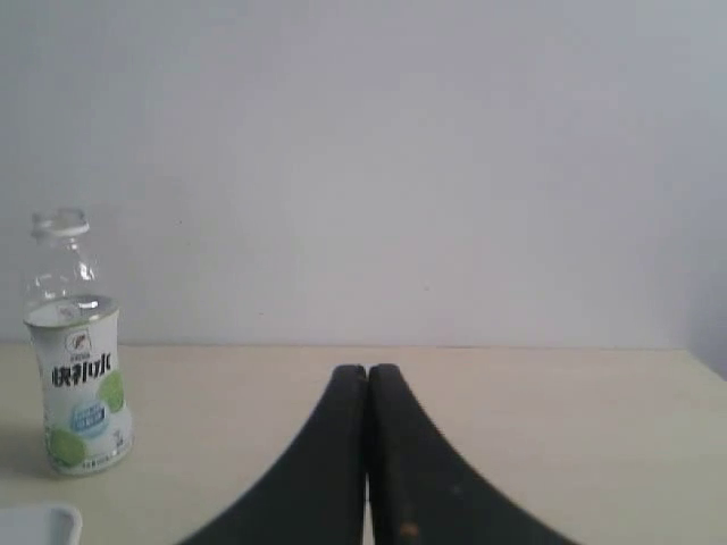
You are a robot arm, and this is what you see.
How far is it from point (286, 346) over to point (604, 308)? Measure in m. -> Somewhere around 0.403 m.
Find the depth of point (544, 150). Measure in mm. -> Somewhere near 642 mm.
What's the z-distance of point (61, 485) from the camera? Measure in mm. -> Looks like 458 mm.
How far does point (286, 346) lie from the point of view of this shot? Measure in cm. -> Estimated at 70.6 cm.
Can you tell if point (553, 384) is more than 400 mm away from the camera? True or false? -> true
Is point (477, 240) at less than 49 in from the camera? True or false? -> true
